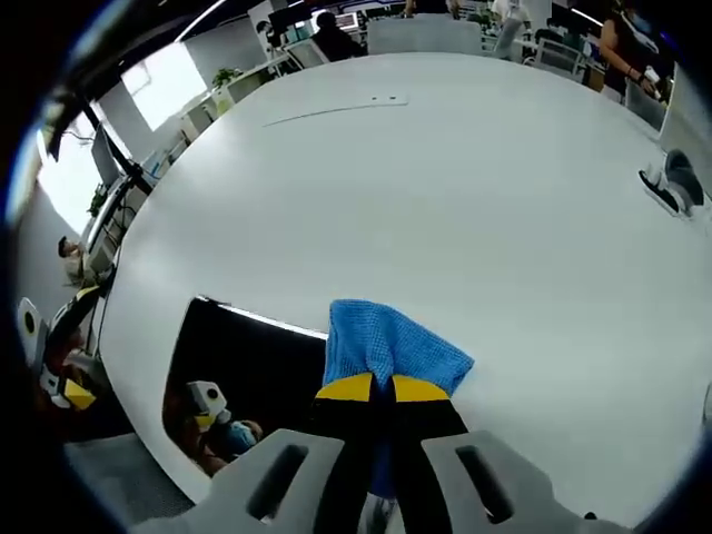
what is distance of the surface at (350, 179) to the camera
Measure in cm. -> 22.7 cm
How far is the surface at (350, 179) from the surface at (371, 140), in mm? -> 81 mm
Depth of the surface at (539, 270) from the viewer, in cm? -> 14.2 cm
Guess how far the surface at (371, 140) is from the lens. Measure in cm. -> 26.2 cm
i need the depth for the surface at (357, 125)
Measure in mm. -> 293 mm
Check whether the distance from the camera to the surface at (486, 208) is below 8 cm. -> no
